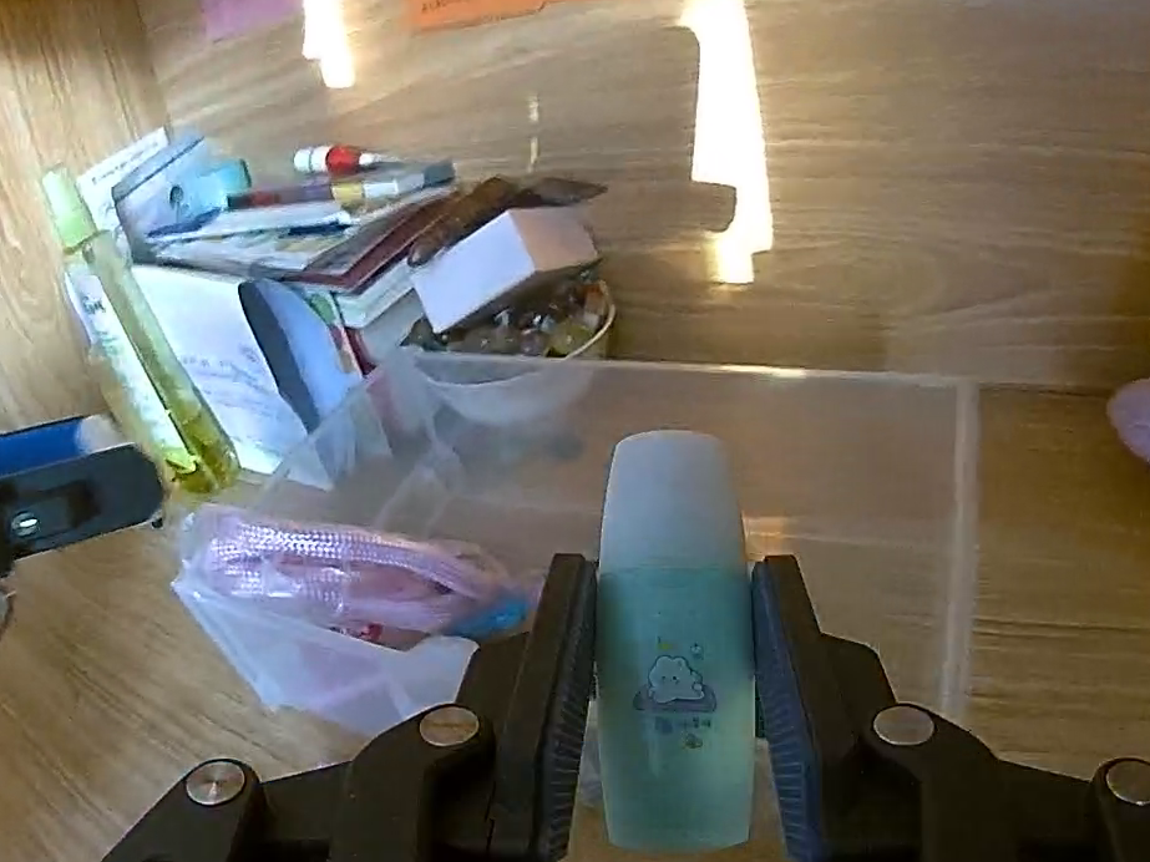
<question>Grasp planning: width of the frosted cap at (669, 496)? I need it in centimeters. Digits only.</question>
<answer>2.2</answer>
<question>Depth estimate for the frosted cap at (669, 496), please. I need it in centimeters. Digits only.</question>
<answer>12.4</answer>
